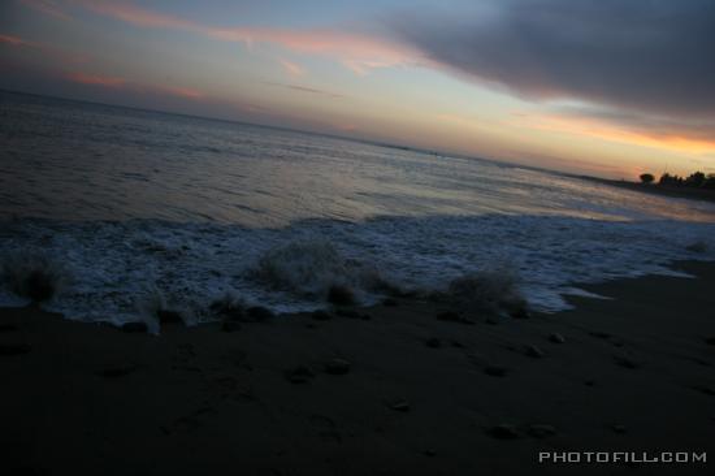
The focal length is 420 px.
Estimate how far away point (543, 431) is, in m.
3.084
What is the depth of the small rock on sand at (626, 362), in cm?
453.1
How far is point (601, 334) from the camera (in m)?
5.320
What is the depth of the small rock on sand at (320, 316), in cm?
494.9
